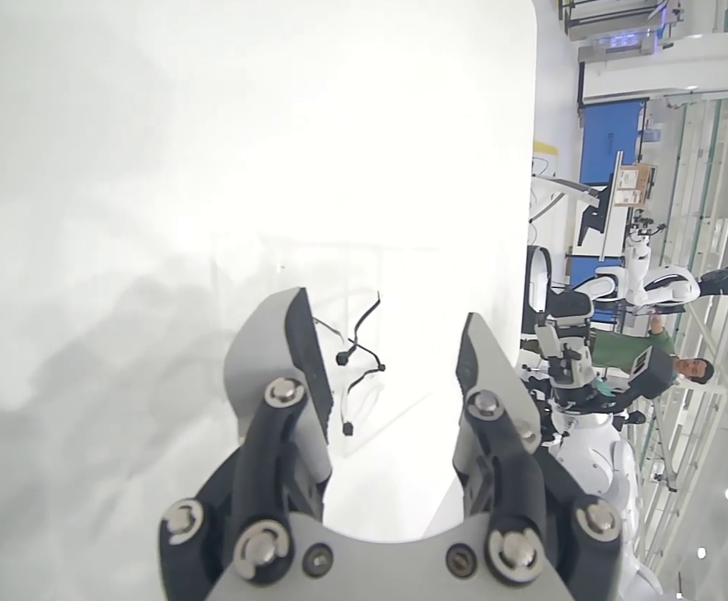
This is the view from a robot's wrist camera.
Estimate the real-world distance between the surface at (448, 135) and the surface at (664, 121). 603.5 cm
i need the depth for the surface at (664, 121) 420.1 cm
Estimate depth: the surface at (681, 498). 453.3 cm
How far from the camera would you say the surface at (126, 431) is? 11.3 cm
